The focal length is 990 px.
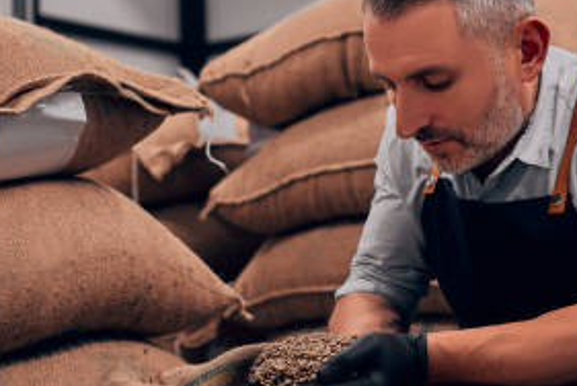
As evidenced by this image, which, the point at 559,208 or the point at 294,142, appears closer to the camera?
the point at 559,208

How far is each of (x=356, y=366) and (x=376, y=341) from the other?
0.04m

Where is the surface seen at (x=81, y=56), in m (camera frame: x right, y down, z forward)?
(-0.34, -0.22, 1.63)

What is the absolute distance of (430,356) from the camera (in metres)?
1.18

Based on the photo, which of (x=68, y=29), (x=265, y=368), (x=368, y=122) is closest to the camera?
(x=265, y=368)

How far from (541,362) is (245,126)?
5.80 feet

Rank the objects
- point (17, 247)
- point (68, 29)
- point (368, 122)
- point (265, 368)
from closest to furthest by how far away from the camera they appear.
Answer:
point (265, 368) → point (17, 247) → point (368, 122) → point (68, 29)

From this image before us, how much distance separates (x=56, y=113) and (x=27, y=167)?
0.32 feet

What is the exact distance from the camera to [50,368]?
1487 millimetres

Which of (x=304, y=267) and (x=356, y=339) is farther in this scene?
(x=304, y=267)

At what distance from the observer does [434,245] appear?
4.81ft

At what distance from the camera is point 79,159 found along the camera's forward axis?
1.63 metres

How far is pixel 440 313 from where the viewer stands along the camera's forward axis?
7.01ft

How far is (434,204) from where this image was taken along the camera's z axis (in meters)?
1.43

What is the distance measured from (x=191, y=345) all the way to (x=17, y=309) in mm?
1067

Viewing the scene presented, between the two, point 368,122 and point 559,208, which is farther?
point 368,122

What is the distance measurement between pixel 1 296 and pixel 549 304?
76cm

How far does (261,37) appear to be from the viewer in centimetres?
240

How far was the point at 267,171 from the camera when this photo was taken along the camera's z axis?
238 cm

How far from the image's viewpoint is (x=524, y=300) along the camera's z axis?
4.45 feet

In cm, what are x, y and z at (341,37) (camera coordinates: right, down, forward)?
(12, -34, 220)

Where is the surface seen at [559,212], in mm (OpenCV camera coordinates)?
(353, 26, 1279)

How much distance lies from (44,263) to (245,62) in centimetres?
106
